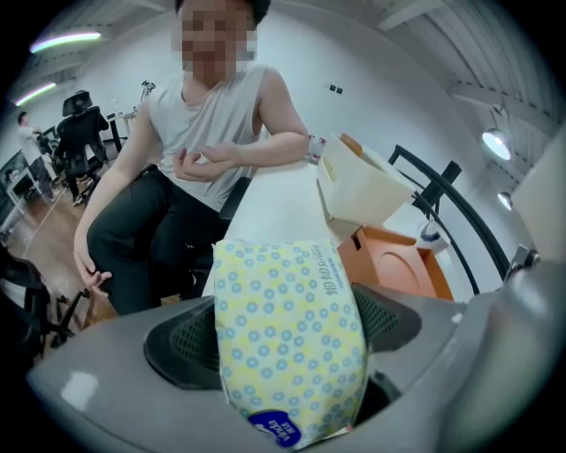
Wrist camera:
Prompt: What's the 3D distance the yellow tissue pack located at (287, 341) to the point at (300, 136)?
Response: 0.425 m

Prompt: Please give distance of the point at (204, 128) from the point at (196, 119).
Response: 0.034 m

Prompt: Give me the depth of the yellow tissue pack located at (287, 341).
Response: 0.053 m

Prompt: which one closer to camera, the point at (196, 119) or the point at (195, 158)?
Response: The point at (195, 158)

Prompt: Which lies at a shorter distance from the camera: the container located at (359, 190) or the point at (268, 310)?
Response: The point at (268, 310)

Prompt: So which is further, the point at (282, 302) or the point at (300, 136)?
Response: The point at (300, 136)

